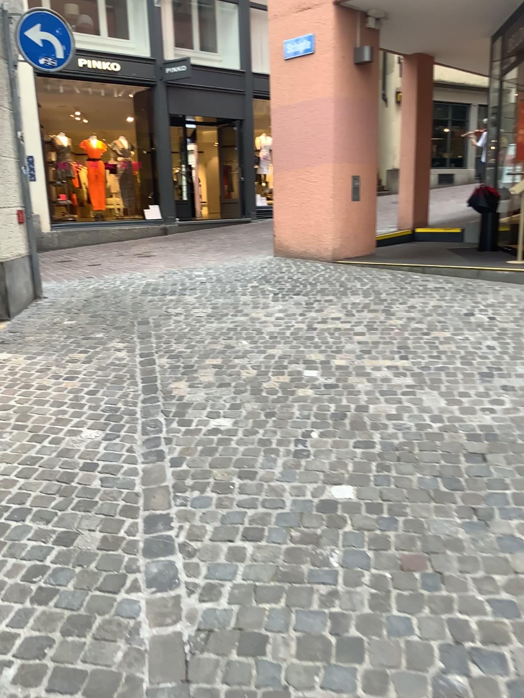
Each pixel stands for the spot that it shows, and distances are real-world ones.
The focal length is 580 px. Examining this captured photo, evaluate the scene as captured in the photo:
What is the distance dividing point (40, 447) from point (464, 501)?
2.03 m

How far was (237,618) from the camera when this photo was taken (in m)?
1.88

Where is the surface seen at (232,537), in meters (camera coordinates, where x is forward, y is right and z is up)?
(2.27, -0.11, -0.77)

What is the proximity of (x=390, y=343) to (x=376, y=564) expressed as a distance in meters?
2.36

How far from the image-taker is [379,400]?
3344 mm

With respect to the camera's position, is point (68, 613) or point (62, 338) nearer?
point (68, 613)

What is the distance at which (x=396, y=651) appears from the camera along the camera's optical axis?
1709 mm

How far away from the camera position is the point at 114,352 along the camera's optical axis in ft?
14.2

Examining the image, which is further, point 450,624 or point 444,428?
point 444,428

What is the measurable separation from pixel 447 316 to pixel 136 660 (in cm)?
377

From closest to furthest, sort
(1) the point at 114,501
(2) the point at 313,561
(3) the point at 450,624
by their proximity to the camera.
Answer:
(3) the point at 450,624
(2) the point at 313,561
(1) the point at 114,501

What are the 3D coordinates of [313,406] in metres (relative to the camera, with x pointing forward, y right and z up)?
(3.33, 0.30, -0.37)

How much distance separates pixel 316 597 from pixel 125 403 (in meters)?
1.89

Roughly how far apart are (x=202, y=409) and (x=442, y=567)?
1.71 meters

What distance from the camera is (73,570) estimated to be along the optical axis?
2.10 meters

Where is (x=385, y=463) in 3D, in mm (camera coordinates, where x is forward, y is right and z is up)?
(2699, 577, -569)

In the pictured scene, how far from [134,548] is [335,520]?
2.61 feet

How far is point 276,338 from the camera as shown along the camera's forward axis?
176 inches

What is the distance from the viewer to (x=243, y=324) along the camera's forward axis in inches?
190

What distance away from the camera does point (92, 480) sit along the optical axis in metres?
2.67

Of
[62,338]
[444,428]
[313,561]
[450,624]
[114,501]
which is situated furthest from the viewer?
[62,338]

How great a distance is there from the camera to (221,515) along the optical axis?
2.40 m
